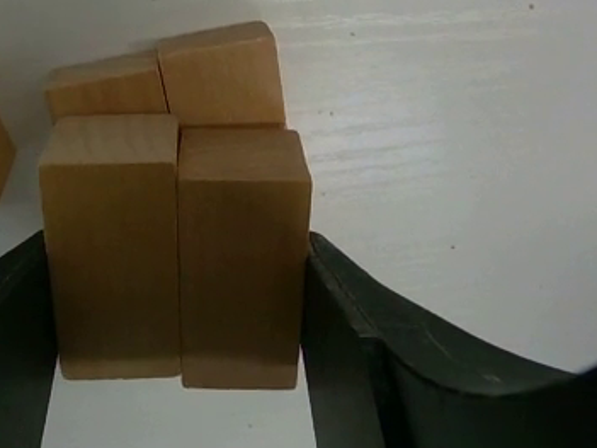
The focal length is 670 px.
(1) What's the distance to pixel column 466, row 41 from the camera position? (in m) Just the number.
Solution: 0.158
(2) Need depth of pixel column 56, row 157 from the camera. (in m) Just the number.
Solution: 0.116
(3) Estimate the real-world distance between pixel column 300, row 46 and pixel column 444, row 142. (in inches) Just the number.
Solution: 1.8
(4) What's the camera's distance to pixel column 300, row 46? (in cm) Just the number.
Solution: 15.0
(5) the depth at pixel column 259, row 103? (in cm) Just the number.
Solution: 14.2
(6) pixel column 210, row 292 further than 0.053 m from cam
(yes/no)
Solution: Yes
